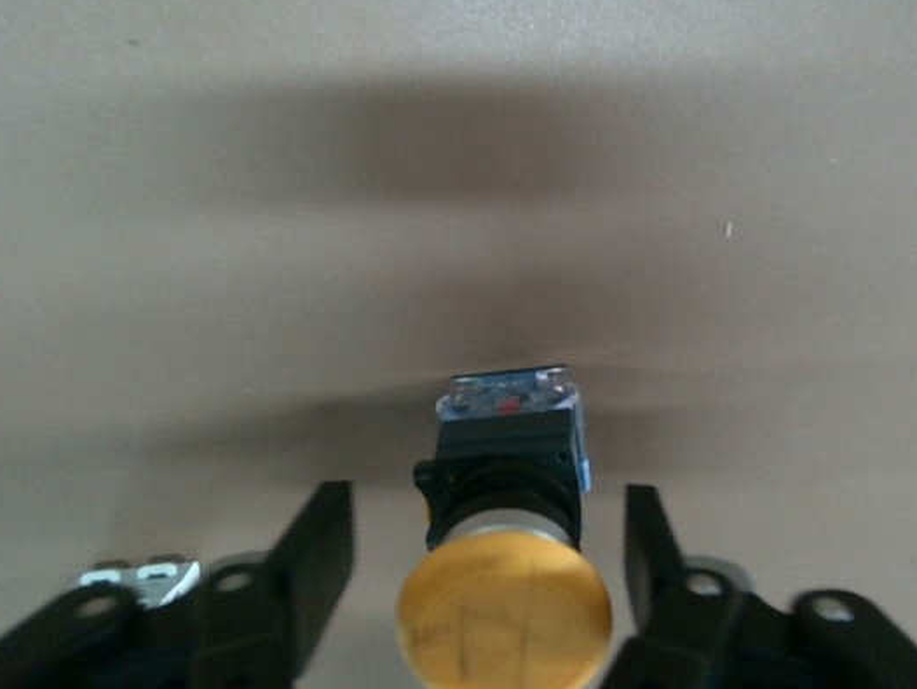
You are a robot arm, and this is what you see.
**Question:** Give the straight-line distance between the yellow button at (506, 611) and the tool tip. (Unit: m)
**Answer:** 0.049

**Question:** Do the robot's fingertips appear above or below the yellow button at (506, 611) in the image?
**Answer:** above

